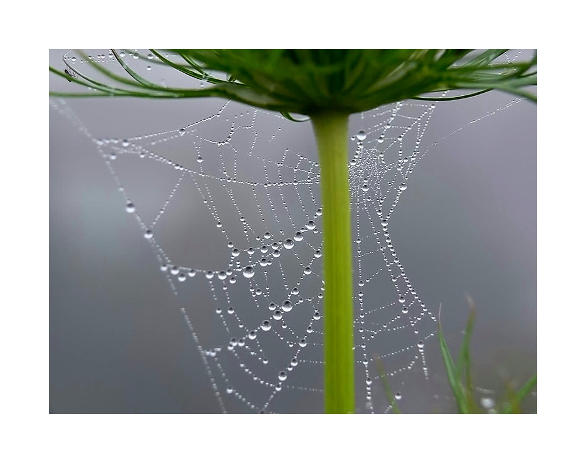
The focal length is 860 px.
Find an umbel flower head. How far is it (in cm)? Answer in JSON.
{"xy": [320, 78], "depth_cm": 11.5}
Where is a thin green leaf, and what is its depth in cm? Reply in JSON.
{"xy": [452, 371], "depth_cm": 12.9}
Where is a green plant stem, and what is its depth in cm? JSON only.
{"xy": [336, 264], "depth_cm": 11.9}
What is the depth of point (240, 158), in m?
0.174
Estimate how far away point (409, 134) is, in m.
0.189
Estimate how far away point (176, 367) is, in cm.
19.2
